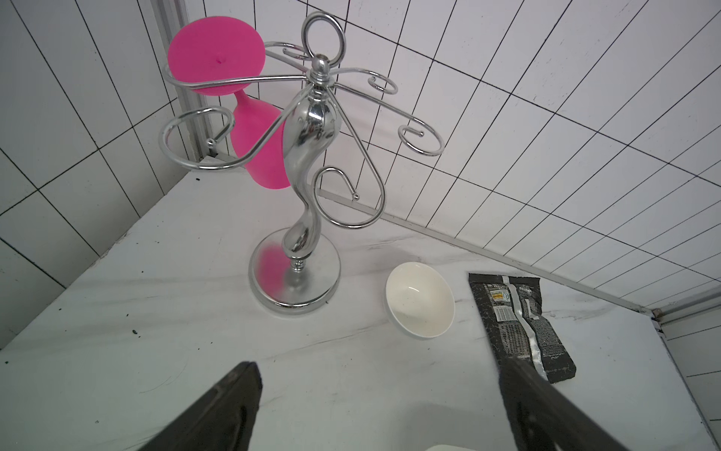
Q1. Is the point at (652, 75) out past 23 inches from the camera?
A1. no

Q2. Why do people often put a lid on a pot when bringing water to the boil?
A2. The lid traps heat, so the water boils sooner and less energy is used.

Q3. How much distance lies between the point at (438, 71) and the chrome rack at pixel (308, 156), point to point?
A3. about 10.4 inches

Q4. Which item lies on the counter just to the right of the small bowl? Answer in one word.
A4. Packet

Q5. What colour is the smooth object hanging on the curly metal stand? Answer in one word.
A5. Pink

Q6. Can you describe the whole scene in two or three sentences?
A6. A shiny metal stand with curled arms holds a pink object on a pale, marbled counter in front of white tiled walls. A small white bowl and a dark packet lie to the right of the stand. Two dark gripper fingers reach in from the bottom of the view.

